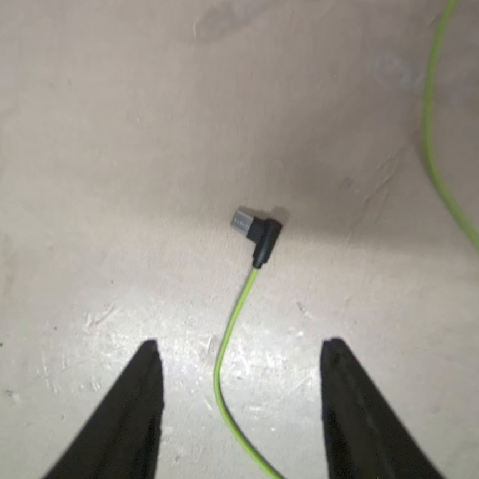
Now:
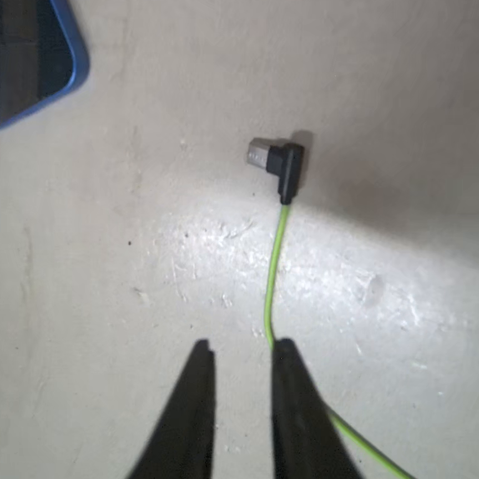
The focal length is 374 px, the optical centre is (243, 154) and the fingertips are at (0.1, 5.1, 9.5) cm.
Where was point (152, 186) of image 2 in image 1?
[23, 286]
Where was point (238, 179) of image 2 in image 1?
[98, 270]
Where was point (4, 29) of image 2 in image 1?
out of view
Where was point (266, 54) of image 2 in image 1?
[114, 168]
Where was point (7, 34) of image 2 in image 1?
out of view
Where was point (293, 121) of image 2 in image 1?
[139, 218]
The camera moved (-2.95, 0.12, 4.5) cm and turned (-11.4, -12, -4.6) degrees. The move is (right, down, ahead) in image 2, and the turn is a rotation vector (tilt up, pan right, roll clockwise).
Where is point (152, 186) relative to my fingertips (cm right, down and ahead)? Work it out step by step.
In image 1: (23, 286)
Lens distortion: small
With the camera's turn undone = (23, 286) rotated by (11.4, 12, 4.6) degrees = (119, 186)
Disparity in x = 119 − 152 = -33 px
Pixels from centre = 119 − 243 = -124 px
Depth = (focal length × move right − pixels from centre × move ahead) ÷ disparity = (374 × (-2.95) − (-124) × 4.5) ÷ (-33) = (-1103.3 − (-558)) ÷ (-33) = -545.3 ÷ (-33) = 16.5 cm
Right of the camera = (x − centre x) × depth ÷ focal length = (152 − 243) × 16.5 ÷ 374 = -4.0 cm
Down from the camera = (y − centre y) × depth ÷ focal length = (186 − 154) × 16.5 ÷ 374 = 1.4 cm
Offset = (right, down, depth) − fingertips = (-4.0, 1.4, 16.5) − (0.1, 5.1, 9.5) = (-4.1, -3.7, 7.0) cm
Would the fingertips close on that exact spot? no
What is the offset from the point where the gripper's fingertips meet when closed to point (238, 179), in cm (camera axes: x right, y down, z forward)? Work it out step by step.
In image 1: (98, 270)
Lens distortion: small
With the camera's turn undone = (98, 270) rotated by (11.4, 12, 4.6) degrees = (181, 180)
Disparity in x = 181 − 238 = -57 px
Pixels from centre = 181 − 243 = -62 px
Depth = (focal length × move right − pixels from centre × move ahead) ÷ disparity = (374 × (-2.95) − (-62) × 4.5) ÷ (-57) = (-1103.3 − (-279)) ÷ (-57) = -824.3 ÷ (-57) = 14.5 cm
Right of the camera = (x − centre x) × depth ÷ focal length = (238 − 243) × 14.5 ÷ 374 = -0.2 cm
Down from the camera = (y − centre y) × depth ÷ focal length = (179 − 154) × 14.5 ÷ 374 = 1.0 cm
Offset = (right, down, depth) − fingertips = (-0.2, 1.0, 14.5) − (0.1, 5.1, 9.5) = (-0.3, -4.1, 5.0) cm
Would the fingertips close on that exact spot? no
